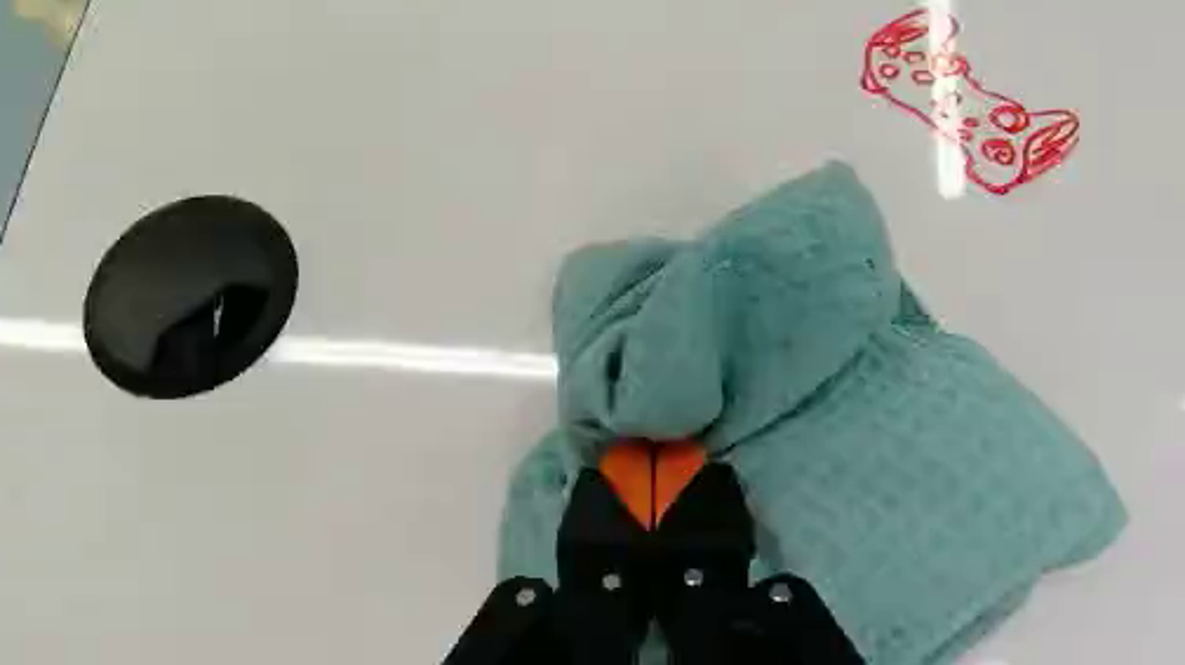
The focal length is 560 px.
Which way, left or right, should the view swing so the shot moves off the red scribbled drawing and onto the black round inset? left
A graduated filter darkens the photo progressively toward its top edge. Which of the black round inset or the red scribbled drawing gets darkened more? the red scribbled drawing
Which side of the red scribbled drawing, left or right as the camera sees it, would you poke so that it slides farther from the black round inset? left
